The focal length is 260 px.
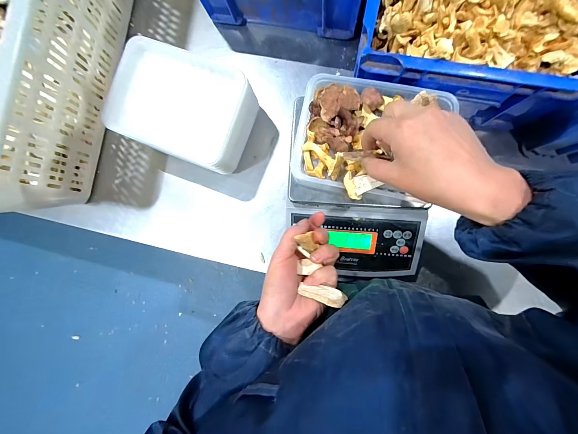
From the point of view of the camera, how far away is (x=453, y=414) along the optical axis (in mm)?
137

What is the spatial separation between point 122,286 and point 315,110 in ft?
4.214

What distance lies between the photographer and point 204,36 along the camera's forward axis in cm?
45.8

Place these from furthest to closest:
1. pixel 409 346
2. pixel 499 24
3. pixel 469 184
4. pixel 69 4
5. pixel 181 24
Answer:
pixel 181 24 > pixel 69 4 > pixel 499 24 > pixel 469 184 > pixel 409 346

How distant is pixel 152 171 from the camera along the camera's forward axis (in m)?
0.454

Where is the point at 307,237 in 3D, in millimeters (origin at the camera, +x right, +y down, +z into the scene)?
(20, 22, 284)

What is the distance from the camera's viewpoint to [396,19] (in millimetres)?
313

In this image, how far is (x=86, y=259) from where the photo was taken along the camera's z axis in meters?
1.186

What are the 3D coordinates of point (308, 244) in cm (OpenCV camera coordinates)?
(2.2, 3.0, 28.8)

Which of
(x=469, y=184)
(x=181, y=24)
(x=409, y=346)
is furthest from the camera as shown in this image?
(x=181, y=24)

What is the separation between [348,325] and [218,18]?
518 mm

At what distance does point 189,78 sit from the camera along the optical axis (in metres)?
0.368

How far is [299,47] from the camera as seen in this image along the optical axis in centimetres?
44.5

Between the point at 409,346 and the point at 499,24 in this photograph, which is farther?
the point at 499,24

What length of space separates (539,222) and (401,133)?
0.117 m

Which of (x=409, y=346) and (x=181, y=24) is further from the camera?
(x=181, y=24)

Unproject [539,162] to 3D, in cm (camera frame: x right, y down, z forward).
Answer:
(37.3, -8.1, 39.4)

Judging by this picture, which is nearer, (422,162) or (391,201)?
(422,162)

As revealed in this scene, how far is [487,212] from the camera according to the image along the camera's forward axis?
209mm

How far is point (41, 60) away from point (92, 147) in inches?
5.38

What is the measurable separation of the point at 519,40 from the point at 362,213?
25.7 centimetres

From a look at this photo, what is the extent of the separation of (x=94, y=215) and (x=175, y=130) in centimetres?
22.3

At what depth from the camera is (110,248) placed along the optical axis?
1237 mm
